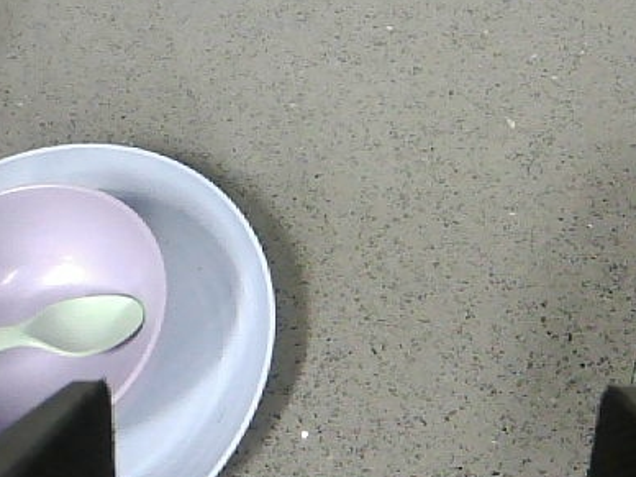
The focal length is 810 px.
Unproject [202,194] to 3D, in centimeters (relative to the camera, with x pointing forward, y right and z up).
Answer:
(43.4, -6.1, 2.4)

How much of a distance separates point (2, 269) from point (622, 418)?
390mm

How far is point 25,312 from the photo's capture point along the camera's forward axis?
0.429 m

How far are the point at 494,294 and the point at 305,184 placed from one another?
125 mm

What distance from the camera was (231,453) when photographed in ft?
1.173

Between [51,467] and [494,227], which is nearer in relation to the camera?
[51,467]

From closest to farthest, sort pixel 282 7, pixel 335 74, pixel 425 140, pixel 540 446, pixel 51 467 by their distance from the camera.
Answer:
pixel 51 467 < pixel 540 446 < pixel 425 140 < pixel 335 74 < pixel 282 7

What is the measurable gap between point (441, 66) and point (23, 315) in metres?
0.278

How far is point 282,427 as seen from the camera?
0.390m

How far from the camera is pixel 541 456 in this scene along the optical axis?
36.8cm

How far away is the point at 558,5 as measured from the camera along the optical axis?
0.509 metres

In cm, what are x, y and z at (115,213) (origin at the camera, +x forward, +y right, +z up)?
(40.2, -9.9, 1.2)

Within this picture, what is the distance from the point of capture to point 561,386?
0.384 m

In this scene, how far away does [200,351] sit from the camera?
407mm

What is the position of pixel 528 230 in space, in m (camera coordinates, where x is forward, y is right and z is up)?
(0.430, 0.113, 0.004)

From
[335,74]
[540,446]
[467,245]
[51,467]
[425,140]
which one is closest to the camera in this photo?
[51,467]

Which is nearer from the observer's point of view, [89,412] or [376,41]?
[89,412]

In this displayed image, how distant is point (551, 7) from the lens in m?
0.509

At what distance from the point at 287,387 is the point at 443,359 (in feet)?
0.257

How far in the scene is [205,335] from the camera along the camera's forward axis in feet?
1.349

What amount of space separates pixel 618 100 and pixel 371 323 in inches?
7.94

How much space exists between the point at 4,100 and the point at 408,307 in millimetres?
292
